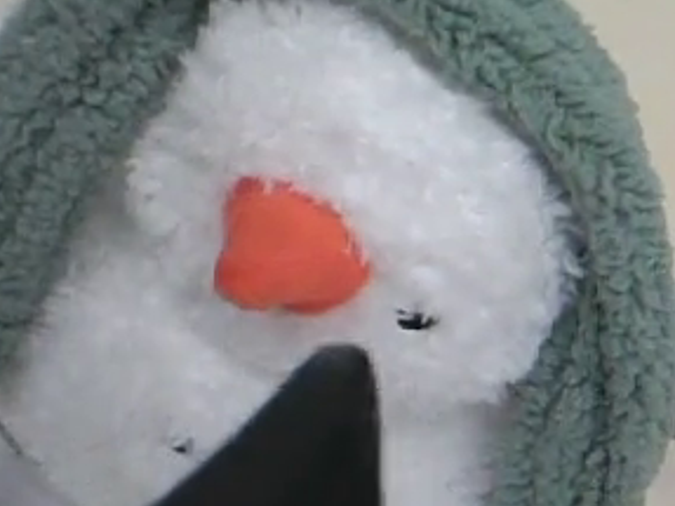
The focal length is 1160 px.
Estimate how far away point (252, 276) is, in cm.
20.8
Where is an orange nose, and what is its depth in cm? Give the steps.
Position in the image: (288, 257)
Opposite edges: (224, 239), (366, 262)
Span in pixels = sqrt((366 - 224)^2 + (262 - 239)^2) = 144 px
True span ≈ 2.6 cm
Depth = focal length * true span / span in pixels = 1160 * 2.6 / 144 = 20.9 cm
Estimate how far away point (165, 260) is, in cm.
23.4
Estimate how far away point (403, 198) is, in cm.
20.7
